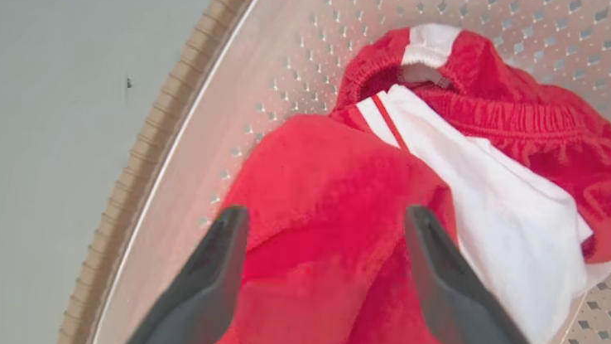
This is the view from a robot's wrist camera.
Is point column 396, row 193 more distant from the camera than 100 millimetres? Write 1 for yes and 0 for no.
1
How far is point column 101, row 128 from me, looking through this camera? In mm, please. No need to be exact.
356 millimetres
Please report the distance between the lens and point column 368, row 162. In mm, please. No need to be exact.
183 millimetres
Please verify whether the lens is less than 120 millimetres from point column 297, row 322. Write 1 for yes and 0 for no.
0
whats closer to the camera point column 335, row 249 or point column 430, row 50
point column 335, row 249
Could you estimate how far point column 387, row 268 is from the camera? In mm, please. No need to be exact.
177 millimetres
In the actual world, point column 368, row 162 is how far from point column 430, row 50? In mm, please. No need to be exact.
80 millimetres
